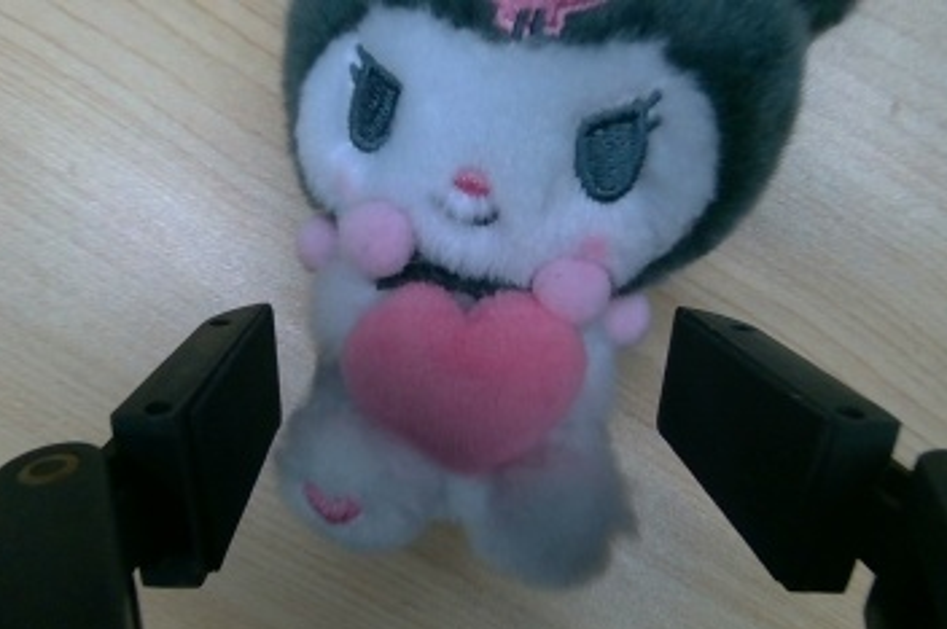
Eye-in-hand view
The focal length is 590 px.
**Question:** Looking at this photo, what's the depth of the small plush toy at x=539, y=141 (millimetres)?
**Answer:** 70 mm.

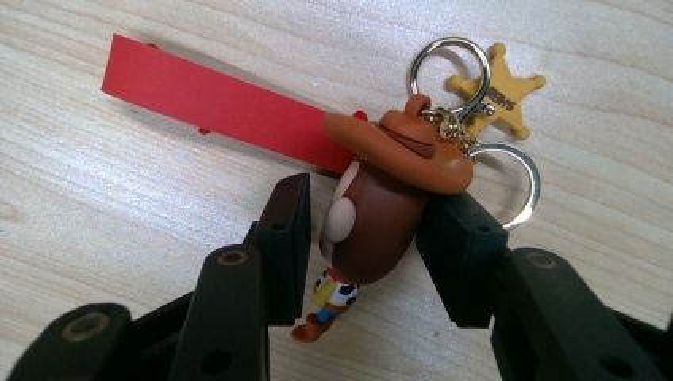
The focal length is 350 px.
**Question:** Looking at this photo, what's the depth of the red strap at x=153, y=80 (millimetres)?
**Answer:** 90 mm.

